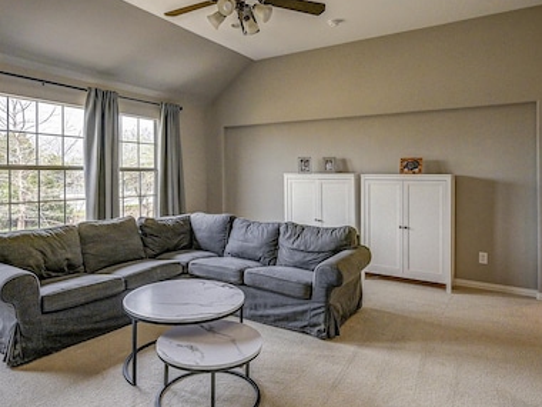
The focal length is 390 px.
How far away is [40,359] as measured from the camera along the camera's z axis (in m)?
2.79

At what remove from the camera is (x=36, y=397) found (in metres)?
2.30

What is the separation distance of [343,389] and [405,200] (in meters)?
2.81

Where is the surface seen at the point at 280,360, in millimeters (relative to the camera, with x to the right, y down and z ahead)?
(62, 1130, 2810)

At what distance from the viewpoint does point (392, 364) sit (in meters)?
2.75

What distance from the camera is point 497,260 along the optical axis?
4579 mm

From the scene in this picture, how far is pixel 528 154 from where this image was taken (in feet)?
14.3

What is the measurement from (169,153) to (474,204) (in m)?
4.20

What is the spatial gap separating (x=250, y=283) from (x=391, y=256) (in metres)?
2.10

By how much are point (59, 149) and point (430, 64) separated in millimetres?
4610

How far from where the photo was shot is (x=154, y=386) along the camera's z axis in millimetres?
2432

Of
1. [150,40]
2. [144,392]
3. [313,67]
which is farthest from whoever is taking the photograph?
[313,67]

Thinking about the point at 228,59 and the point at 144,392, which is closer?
the point at 144,392

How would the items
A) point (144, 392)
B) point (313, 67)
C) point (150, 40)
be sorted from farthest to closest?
point (313, 67)
point (150, 40)
point (144, 392)

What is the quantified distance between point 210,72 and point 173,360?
185 inches

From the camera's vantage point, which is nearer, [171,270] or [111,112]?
[171,270]

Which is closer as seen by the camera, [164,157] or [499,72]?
[499,72]

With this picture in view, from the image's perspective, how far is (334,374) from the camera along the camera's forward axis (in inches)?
103

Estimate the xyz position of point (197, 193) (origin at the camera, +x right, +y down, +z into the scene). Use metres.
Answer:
(-1.26, -0.17, 6.59)

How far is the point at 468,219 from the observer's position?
474 centimetres

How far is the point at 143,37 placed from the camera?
4576 millimetres

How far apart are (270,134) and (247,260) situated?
273 centimetres

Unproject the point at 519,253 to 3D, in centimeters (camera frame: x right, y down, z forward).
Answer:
(280, 56, 445)
